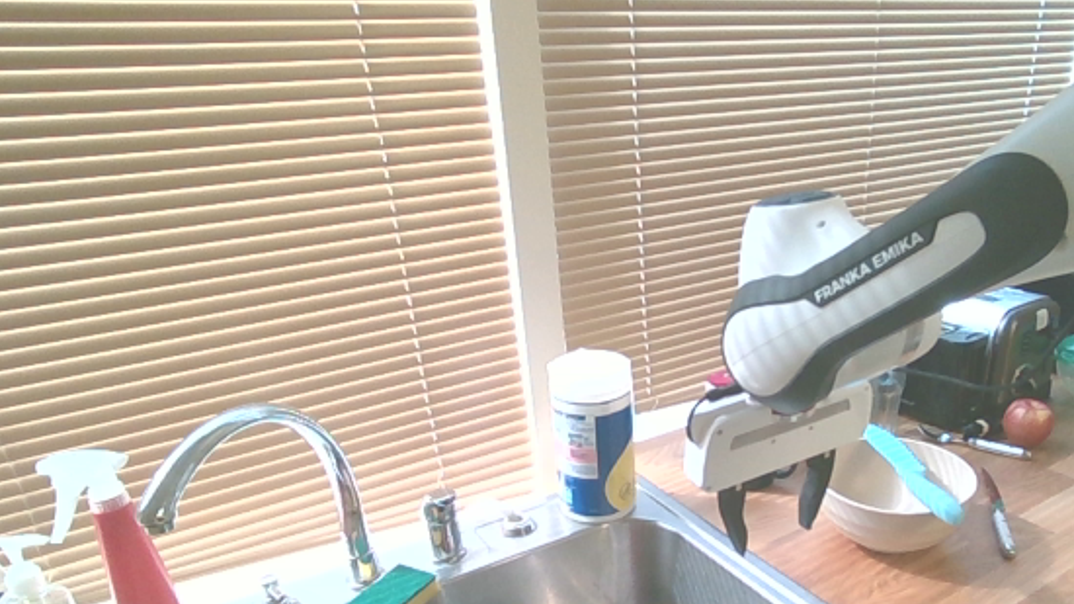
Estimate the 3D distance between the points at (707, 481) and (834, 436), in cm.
14.8
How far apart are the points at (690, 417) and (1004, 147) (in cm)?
33.7
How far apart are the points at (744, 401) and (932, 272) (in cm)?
28.5
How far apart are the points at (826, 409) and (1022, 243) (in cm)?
35.0
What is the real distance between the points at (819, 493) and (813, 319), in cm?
33.2
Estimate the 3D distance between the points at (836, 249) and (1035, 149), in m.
0.206
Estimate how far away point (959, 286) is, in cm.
43.3
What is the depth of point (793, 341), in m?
0.522
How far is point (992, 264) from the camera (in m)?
0.417
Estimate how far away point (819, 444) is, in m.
0.755
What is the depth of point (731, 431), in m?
0.693
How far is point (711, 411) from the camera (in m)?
0.692
